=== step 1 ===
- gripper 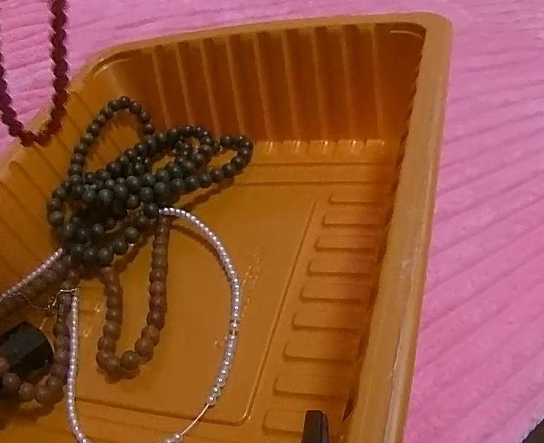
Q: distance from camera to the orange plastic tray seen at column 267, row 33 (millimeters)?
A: 277mm
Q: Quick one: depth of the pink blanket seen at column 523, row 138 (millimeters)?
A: 422mm
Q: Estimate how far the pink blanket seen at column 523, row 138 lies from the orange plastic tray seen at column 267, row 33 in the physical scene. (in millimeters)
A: 256mm
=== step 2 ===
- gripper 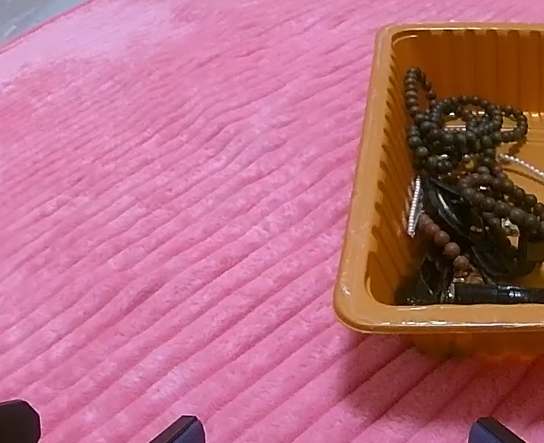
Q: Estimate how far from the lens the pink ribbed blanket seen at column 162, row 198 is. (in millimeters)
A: 364mm
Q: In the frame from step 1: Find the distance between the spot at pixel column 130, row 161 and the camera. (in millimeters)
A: 279mm
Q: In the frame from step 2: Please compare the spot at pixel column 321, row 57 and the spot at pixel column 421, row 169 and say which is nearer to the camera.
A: The spot at pixel column 421, row 169
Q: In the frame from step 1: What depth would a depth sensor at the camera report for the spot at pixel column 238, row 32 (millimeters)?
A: 283mm
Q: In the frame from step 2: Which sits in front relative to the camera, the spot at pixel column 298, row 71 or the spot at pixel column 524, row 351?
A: The spot at pixel column 524, row 351
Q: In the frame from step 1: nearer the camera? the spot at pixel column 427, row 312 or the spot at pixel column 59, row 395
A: The spot at pixel column 59, row 395
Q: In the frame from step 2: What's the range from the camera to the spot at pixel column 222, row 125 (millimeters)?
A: 415mm
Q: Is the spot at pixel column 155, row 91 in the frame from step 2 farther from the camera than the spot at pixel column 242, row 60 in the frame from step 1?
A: Yes
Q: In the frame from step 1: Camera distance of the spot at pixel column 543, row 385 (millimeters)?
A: 281mm
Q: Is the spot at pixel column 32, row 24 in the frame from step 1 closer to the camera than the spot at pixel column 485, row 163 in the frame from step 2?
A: No
